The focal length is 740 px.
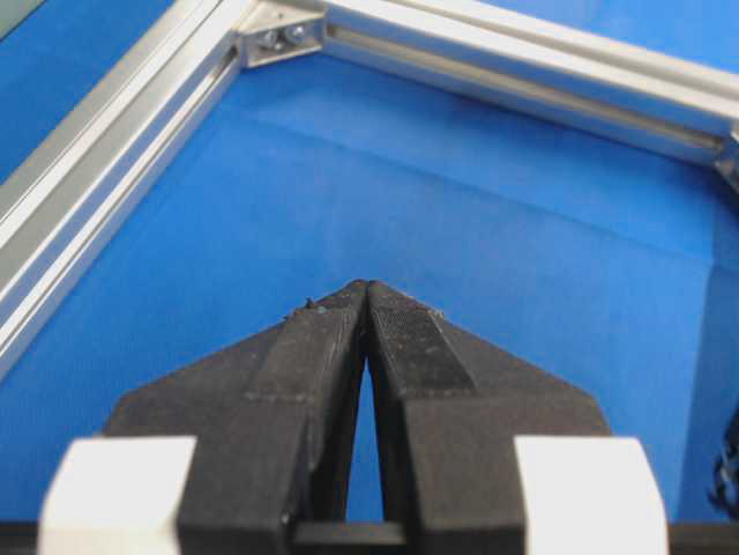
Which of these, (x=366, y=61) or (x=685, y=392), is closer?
(x=685, y=392)

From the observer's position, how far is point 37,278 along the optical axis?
23.4cm

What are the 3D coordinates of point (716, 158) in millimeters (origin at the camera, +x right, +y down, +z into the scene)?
(145, -46, 296)

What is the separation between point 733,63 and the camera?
0.35m

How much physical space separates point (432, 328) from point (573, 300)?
165mm

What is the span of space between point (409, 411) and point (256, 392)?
0.02 meters

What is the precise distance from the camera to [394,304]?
0.425 ft

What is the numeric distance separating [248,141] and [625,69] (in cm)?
15.4

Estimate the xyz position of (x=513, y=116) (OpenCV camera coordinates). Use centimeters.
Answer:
(6.7, -6.7, 31.6)

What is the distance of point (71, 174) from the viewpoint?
10.06 inches

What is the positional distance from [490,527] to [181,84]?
25.7cm

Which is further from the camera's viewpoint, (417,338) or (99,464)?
(417,338)

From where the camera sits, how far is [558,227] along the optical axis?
281mm

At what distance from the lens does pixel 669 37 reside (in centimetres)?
35.9

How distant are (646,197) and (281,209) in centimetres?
14.5

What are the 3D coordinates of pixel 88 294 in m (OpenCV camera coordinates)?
(-0.092, 0.008, 0.253)

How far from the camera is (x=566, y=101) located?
1.001 feet

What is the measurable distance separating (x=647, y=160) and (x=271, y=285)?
16.5 cm

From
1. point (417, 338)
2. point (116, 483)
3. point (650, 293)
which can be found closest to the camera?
point (116, 483)

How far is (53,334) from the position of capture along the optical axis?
0.24 metres

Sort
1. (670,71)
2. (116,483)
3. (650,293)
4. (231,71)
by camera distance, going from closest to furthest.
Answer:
(116,483) < (650,293) < (670,71) < (231,71)

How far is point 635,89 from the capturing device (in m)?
0.29

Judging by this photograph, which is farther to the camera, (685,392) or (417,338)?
(685,392)
